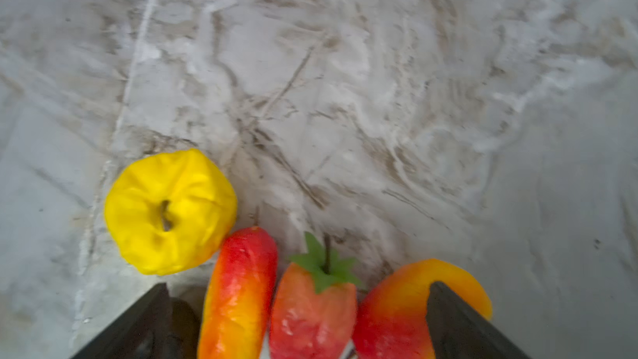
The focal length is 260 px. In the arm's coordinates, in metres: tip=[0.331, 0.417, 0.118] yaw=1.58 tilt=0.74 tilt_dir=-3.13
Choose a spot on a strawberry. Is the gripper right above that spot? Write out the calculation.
Strawberry: at (314, 309)
Where the gripper would land: (298, 268)
Error right in the image ≈ 0.008 m
Error up in the image ≈ -0.017 m
Image right, in the arm's axes = (cos(yaw), sin(yaw)) = (cos(1.58), sin(1.58)) = (-0.009, 1.000)
Image up, in the arm's axes = (-sin(yaw), cos(yaw)) = (-1.000, -0.009)
Move = error right * image right + error up * image up = 0.008 * (-0.009, 1.000) + (-0.017) * (-1.000, -0.009) = (0.017, 0.008) m
Target = tip + move = (0.331, 0.417) + (0.017, 0.008) = (0.348, 0.425) m
Length of the move = sqrt(0.017^2 + 0.008^2) = 0.019 m
Lined up (within 0.02 m)? 0.019 < 0.02, so yes
